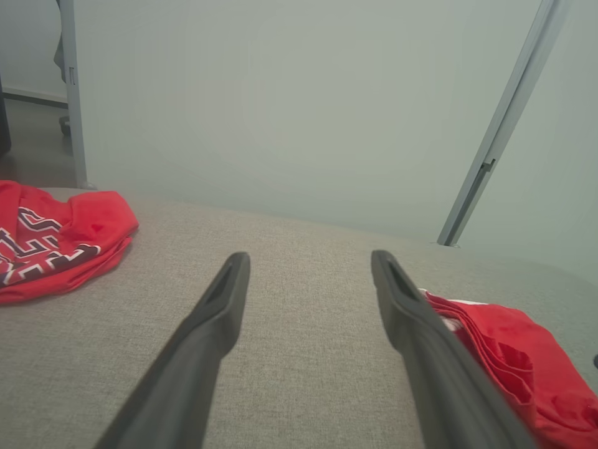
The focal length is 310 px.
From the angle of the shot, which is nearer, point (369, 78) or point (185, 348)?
point (185, 348)

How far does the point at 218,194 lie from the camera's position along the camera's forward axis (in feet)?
2.610

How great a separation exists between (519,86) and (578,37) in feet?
0.506

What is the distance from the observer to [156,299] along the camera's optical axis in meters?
0.277

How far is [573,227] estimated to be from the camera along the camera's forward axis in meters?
0.854

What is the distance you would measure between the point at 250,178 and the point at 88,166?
0.388 meters

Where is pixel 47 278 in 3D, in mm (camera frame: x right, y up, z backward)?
(-209, -45, -258)

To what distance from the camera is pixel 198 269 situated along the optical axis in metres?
0.325

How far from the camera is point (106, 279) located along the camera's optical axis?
29.0 cm

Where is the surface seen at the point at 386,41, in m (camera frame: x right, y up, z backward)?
(0.186, 0.389, -0.652)

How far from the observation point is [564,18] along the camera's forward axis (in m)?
0.627

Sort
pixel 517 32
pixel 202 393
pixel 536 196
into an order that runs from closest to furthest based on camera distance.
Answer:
pixel 202 393
pixel 517 32
pixel 536 196

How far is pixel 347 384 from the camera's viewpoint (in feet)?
0.768

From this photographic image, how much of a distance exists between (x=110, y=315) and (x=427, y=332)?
0.266 meters

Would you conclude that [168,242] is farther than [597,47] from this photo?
No

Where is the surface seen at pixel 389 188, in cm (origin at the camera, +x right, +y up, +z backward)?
(23.6, 9.5, -79.4)

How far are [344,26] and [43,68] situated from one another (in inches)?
108.12

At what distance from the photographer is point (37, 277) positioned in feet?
0.833

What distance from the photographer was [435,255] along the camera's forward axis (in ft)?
1.559

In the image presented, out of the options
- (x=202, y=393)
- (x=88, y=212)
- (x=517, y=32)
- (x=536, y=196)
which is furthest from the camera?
(x=536, y=196)

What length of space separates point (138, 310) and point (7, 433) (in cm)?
10.9

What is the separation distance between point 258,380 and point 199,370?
181mm

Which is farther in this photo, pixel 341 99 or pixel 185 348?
pixel 341 99
